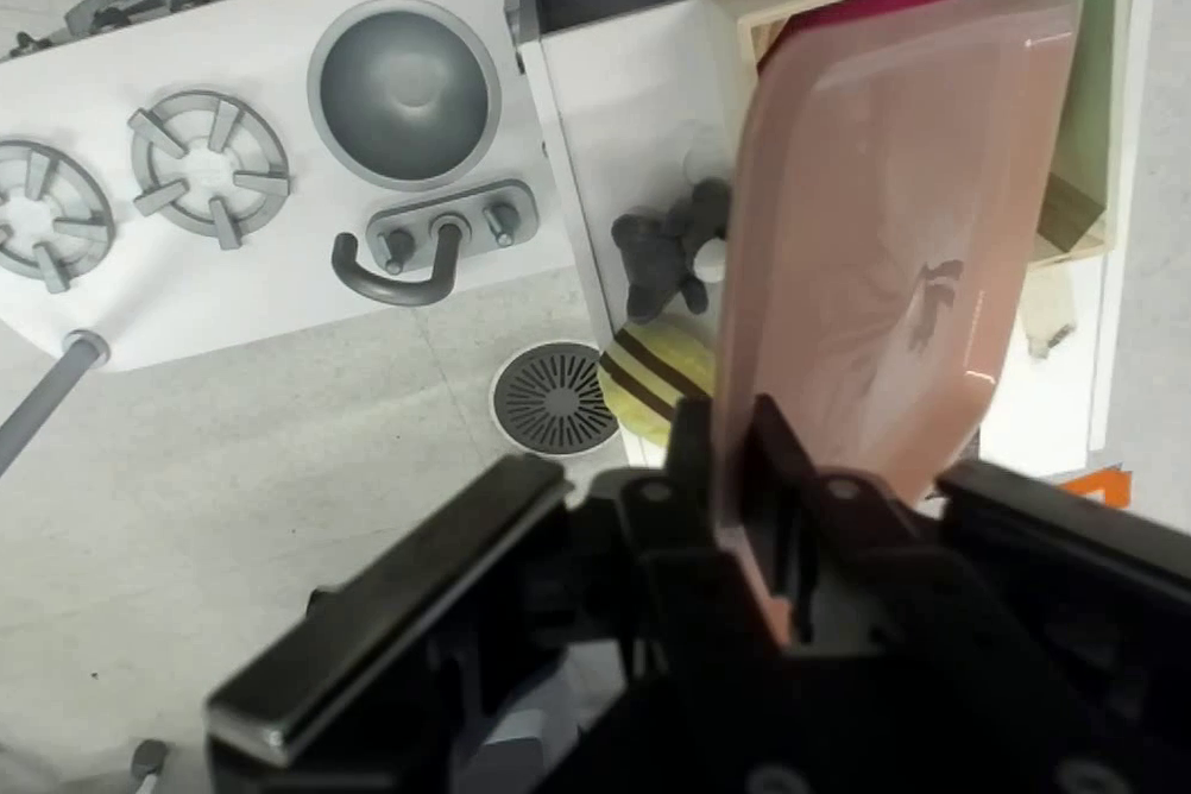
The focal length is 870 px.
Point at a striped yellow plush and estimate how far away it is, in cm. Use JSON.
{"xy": [654, 361], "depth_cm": 38.9}
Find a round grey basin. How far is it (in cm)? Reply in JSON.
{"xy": [401, 67], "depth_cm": 74.4}
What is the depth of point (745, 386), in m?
0.178
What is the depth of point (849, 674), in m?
0.095
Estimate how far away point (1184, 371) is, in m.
1.468
